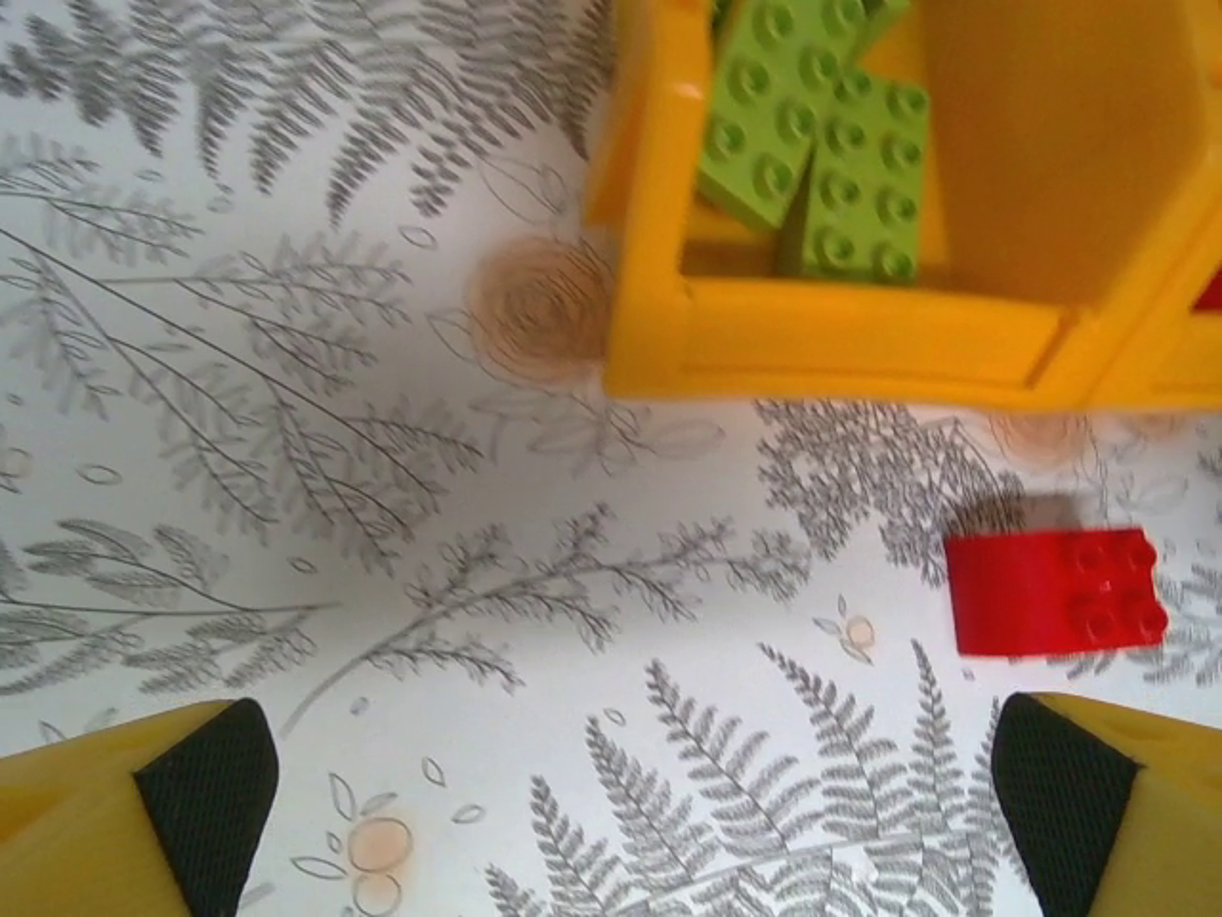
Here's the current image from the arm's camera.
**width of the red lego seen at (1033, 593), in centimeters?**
about 3 cm

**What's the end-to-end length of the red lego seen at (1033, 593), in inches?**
about 2 in

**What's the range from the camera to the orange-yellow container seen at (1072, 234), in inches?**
about 7 in

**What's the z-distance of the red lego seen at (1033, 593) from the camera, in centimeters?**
about 19 cm

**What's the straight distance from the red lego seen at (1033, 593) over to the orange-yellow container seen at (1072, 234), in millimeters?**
about 87 mm

